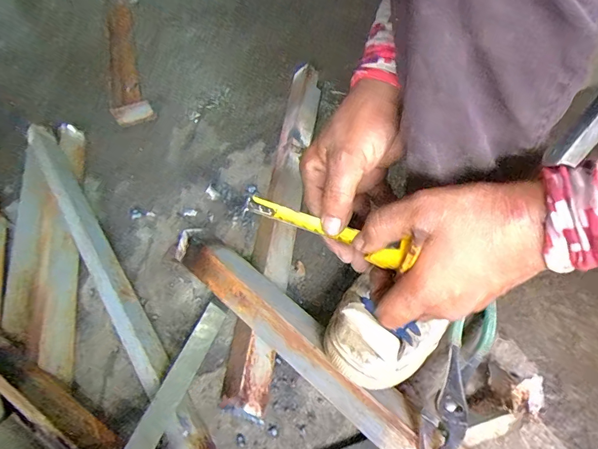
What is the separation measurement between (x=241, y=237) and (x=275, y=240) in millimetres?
65

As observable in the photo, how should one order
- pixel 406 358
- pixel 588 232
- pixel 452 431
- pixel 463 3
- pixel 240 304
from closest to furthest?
pixel 463 3 → pixel 588 232 → pixel 452 431 → pixel 406 358 → pixel 240 304

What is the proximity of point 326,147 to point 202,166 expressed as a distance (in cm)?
36.7

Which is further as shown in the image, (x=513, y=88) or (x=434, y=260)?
(x=434, y=260)

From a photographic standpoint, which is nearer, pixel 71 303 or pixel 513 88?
pixel 513 88

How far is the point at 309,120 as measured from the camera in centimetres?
63.2

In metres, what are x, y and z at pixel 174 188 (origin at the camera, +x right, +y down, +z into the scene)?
(-0.191, -0.055, 0.605)

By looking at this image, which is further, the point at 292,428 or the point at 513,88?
the point at 292,428

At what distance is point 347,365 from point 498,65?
0.913ft

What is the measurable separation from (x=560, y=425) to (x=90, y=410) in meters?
0.49

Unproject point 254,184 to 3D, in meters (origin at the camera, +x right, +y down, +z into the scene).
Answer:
(-0.065, -0.059, 0.587)

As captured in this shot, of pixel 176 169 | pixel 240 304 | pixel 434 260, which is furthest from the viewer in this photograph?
pixel 176 169

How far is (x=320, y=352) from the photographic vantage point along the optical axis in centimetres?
39.1

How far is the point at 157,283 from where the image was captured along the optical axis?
0.52 metres

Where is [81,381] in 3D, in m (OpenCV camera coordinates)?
(-0.251, 0.181, 0.456)

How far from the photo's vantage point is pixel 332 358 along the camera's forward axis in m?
0.38

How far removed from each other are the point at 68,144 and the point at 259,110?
323mm

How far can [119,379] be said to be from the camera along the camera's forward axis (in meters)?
0.46

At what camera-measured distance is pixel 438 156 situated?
0.26 meters

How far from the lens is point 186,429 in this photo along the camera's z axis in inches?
15.68

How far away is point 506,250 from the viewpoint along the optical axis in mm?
230

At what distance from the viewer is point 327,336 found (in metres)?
0.39

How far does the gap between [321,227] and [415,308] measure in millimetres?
95
